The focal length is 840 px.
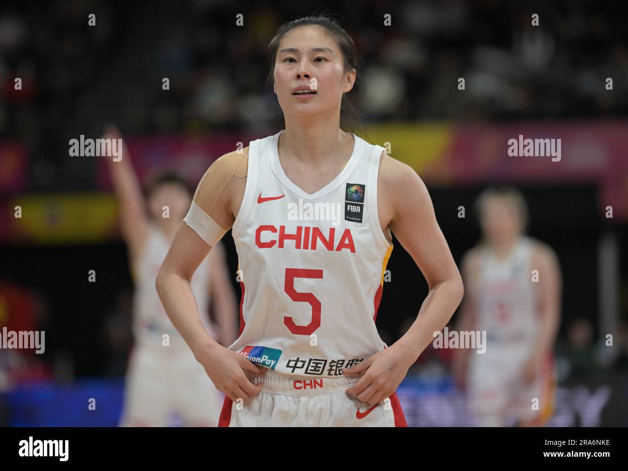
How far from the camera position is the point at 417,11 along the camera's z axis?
14.8m

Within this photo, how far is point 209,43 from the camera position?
47.8 feet

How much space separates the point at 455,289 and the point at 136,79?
12415 millimetres

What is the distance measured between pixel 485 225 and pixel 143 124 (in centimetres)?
628

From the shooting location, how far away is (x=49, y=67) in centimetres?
1472

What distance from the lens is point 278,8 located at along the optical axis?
1530 cm

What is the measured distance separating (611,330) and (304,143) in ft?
35.0

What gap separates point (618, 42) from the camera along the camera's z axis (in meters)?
13.5

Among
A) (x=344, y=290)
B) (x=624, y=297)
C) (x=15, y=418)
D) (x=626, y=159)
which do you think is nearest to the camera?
(x=344, y=290)

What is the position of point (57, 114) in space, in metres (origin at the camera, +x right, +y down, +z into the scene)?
(-4.37, -2.07, 14.25)

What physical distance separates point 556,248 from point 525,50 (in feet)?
10.8

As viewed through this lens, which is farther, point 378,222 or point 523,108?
point 523,108

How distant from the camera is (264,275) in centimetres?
328

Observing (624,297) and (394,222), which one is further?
(624,297)

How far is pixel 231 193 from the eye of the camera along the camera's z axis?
3422 mm

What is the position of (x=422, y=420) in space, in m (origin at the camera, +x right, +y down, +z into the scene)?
(1.04, 1.77, 8.03)

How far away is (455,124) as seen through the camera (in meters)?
12.3

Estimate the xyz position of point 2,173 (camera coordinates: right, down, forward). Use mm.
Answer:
(-4916, -976, 13197)

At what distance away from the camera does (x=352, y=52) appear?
361cm

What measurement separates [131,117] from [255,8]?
3.59 meters

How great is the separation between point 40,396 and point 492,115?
24.5 feet

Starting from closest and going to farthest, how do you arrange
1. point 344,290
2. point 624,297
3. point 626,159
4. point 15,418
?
point 344,290 → point 15,418 → point 626,159 → point 624,297
